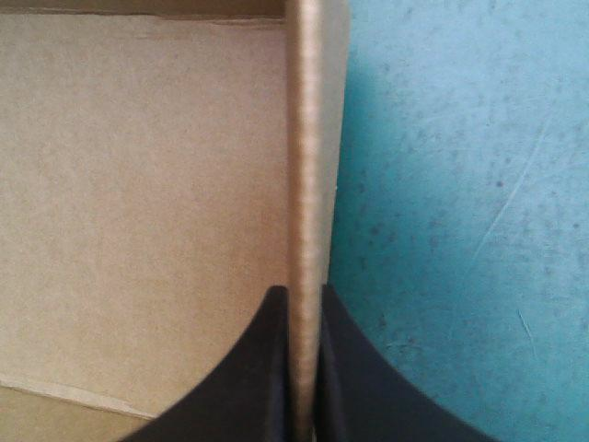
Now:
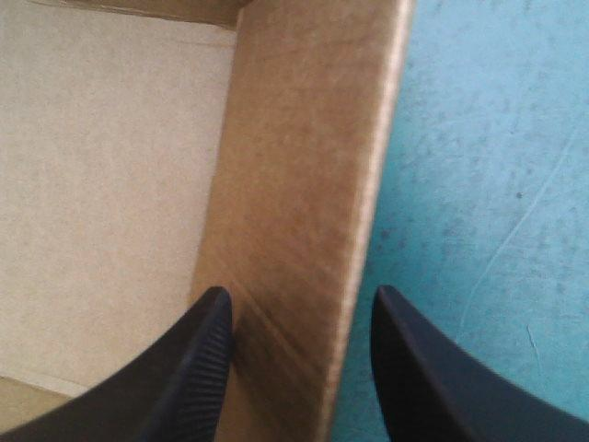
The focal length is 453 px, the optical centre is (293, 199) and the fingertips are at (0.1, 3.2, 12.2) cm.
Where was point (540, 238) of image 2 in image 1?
[524, 223]
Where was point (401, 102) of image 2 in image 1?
[381, 105]
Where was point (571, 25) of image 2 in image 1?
[536, 19]
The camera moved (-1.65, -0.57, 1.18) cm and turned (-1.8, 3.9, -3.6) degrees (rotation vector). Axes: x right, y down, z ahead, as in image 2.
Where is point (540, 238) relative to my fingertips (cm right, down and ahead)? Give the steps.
Same point in image 1: (524, 223)
Lens distortion: small
Corrected for the turn = (524, 223) rotated by (1.8, -3.9, 3.6) degrees = (485, 221)
Parallax in x = 485 - 540 = -55 px
Pixels from centre = 485 - 293 = 192 px
Depth = (focal length · move right - pixels from centre · move ahead) / parallax = (453 · (-1.65) - 192 · 1.18) / (-55) = (-747.45 - 226.56) / (-55) = -974.01 / (-55) = 17.7 cm
Right of the camera ≈ 9.5 cm
Down from the camera ≈ 1.5 cm
Offset = (right, down, depth) - fingertips = (9.5, 1.5, 17.7) - (0.1, 3.2, 12.2) = (9.4, -1.7, 5.5) cm
If I closed now, would that point be between the fingertips? no
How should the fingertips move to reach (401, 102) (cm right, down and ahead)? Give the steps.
Same point in image 1: (381, 105)
Lens distortion: small
Corrected for the turn = (381, 105) rotated by (1.8, -3.9, 3.6) degrees = (356, 96)
Parallax in x = 356 - 401 = -45 px
Pixels from centre = 356 - 293 = 63 px
Depth = (focal length · move right - pixels from centre · move ahead) / parallax = (453 · (-1.65) - 63 · 1.18) / (-45) = (-747.45 - 74.34) / (-45) = -821.79 / (-45) = 18.3 cm
Right of the camera = (x - centre x) · depth / focal length = (401 - 293) · 18.3 / 453 = 4.4 cm
Down from the camera = (y - centre y) · depth / focal length = (102 - 199) · 18.3 / 453 = -3.9 cm
Offset = (right, down, depth) - fingertips = (4.4, -3.9, 18.3) - (0.1, 3.2, 12.2) = (4.3, -7.1, 6.1) cm
If I closed now, would that point be between the fingertips? no
